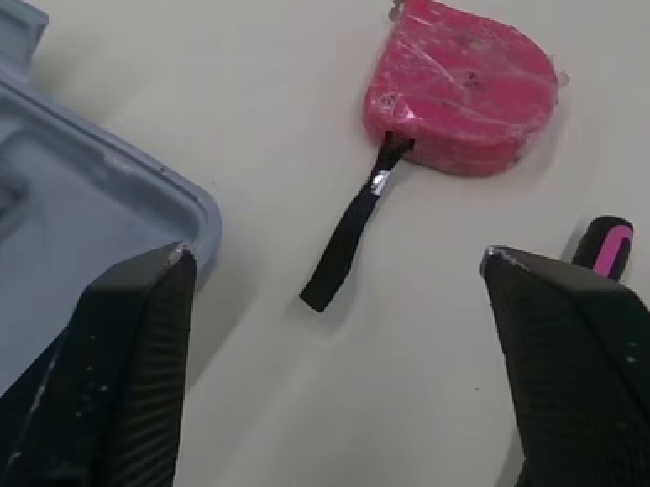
the surface at <272, 115> distance from the surface at <10, 239>:
9.1 cm
the surface at <12, 432> distance from the surface at <261, 437>:
11.0 cm
the surface at <466, 150> distance from the surface at <481, 151>:
0.5 cm
depth of the surface at <393, 370>:
17.9 cm
